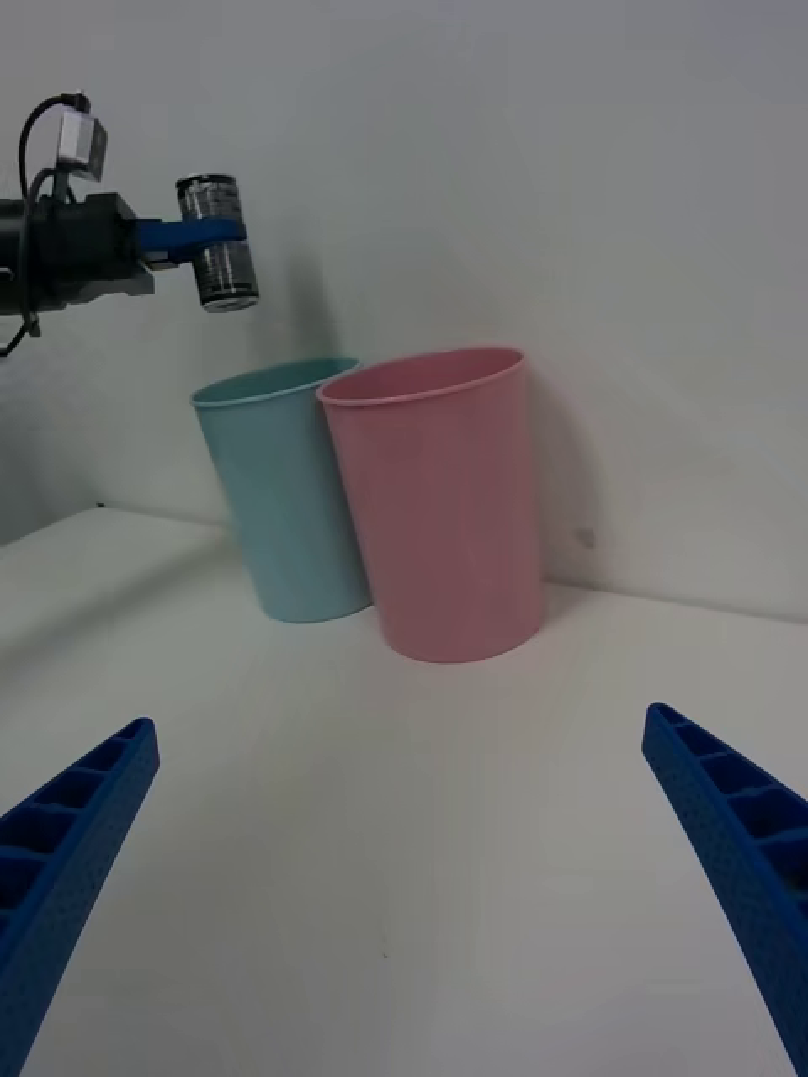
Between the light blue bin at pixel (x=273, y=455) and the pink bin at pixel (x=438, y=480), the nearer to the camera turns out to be the pink bin.
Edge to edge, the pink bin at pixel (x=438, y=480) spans 14.1 centimetres.
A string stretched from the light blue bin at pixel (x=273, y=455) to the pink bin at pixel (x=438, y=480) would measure 16.4 centimetres.
